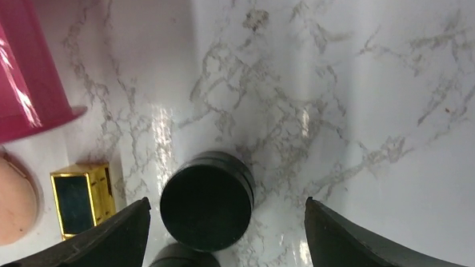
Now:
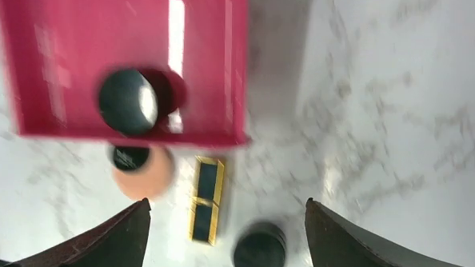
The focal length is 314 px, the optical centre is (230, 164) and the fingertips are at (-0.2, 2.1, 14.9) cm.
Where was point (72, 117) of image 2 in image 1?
out of view
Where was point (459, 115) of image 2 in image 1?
[447, 32]
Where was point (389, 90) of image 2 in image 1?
[329, 9]
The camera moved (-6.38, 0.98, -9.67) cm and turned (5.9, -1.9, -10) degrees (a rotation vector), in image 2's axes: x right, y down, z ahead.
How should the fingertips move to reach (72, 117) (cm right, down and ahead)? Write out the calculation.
Match in image 1: out of view, so can't triangulate
Estimated depth ≈ 25.1 cm
Right of the camera ≈ -12.8 cm
Down from the camera ≈ -3.8 cm
Offset = (right, down, depth) - fingertips = (-12.8, -3.8, 25.1) - (-0.2, 2.1, 14.9) = (-12.6, -5.9, 10.2) cm
Between the fingers? no
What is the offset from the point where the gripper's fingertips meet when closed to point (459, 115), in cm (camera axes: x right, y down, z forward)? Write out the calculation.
Match in image 1: (447, 32)
Lens distortion: small
Corrected for the turn = (447, 32) rotated by (-5.9, 1.9, 10) degrees = (473, 105)
Parallax in x = 473 - 459 = 14 px
Pixels from centre = 473 - 230 = 243 px
Depth = (focal length × move right - pixels from centre × move ahead) / parallax = (314 × (-6.38) - 243 × (-9.67)) / 14 = (-2003.32 - (-2349.81)) / 14 = 346.49 / 14 = 24.7 cm
Right of the camera ≈ 18.3 cm
Down from the camera ≈ -4.0 cm
Offset = (right, down, depth) - fingertips = (18.3, -4.0, 24.7) - (-0.2, 2.1, 14.9) = (18.5, -6.1, 9.8) cm
Between the fingers? no
